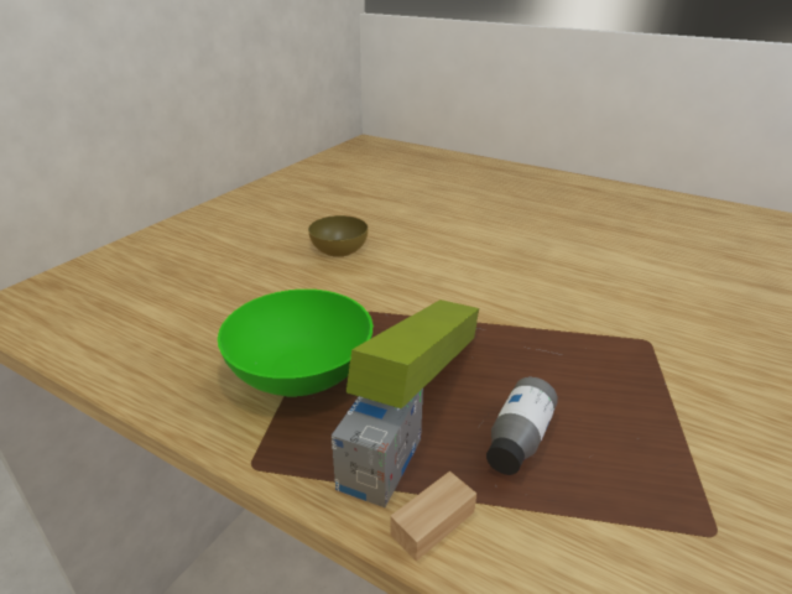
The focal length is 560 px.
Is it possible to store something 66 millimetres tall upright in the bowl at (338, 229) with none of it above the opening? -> No.
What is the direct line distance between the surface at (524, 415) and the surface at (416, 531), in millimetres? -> Approx. 144 millimetres.
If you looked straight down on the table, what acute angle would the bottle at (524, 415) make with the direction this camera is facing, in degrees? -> Approx. 28 degrees.
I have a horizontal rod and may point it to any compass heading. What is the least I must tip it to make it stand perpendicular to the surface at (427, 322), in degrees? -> Approx. 70 degrees.
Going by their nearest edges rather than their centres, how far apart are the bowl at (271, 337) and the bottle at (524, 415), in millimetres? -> Approx. 144 millimetres.
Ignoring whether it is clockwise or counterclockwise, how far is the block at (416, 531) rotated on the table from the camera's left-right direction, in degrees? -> Approx. 41 degrees.
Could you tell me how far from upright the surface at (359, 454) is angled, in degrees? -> Approx. 0 degrees.
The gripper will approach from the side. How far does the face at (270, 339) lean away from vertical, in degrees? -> Approx. 49 degrees.
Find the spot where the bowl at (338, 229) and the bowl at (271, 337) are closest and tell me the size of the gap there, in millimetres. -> Approx. 166 millimetres.
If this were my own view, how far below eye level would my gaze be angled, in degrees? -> Approx. 32 degrees.
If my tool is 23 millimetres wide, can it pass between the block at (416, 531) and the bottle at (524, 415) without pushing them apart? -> Yes.
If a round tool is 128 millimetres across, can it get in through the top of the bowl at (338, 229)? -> No.
